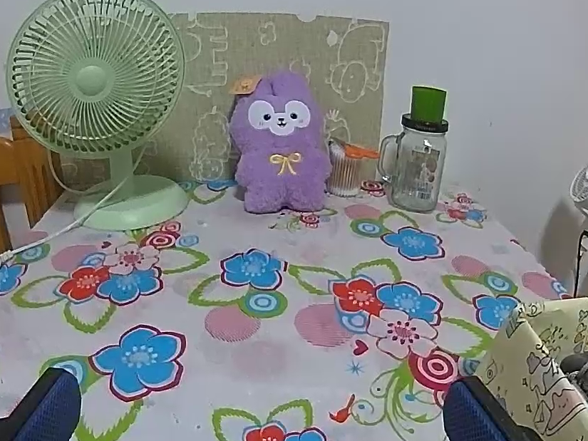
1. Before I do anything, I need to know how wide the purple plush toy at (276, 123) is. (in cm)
To fit around the purple plush toy at (276, 123), the fingers should spread 12.5 centimetres.
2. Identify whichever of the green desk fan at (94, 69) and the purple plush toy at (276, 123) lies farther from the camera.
Comparing the purple plush toy at (276, 123) and the green desk fan at (94, 69), the more distant object is the purple plush toy.
